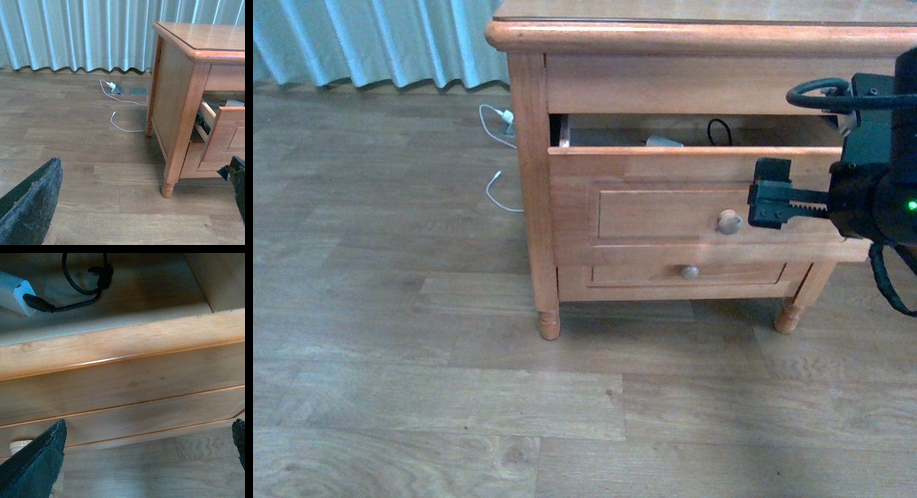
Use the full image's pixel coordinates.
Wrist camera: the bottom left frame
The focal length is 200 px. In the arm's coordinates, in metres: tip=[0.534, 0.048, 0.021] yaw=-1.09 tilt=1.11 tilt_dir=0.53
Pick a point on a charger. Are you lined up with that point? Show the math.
Charger: pixel (7, 284)
Spot straight below the gripper: (148, 488)
Gap right in the picture ≈ -0.134 m
Gap up in the picture ≈ 0.154 m
Picture right, in the arm's axes = (cos(yaw), sin(yaw)) = (cos(-1.09), sin(-1.09)) = (0.462, -0.887)
Picture up, in the arm's axes = (-sin(yaw), cos(yaw)) = (0.887, 0.462)
Move = gap right · picture right + gap up · picture up = -0.134 · (0.462, -0.887) + 0.154 · (0.887, 0.462) = (0.075, 0.190) m
Target = tip + move = (0.534, 0.048) + (0.075, 0.190) = (0.609, 0.238) m
Distance to move = √(0.075² + 0.190²) = 0.204 m
Lined up (within 0.02 m)? 0.204 ≥ 0.02, so no
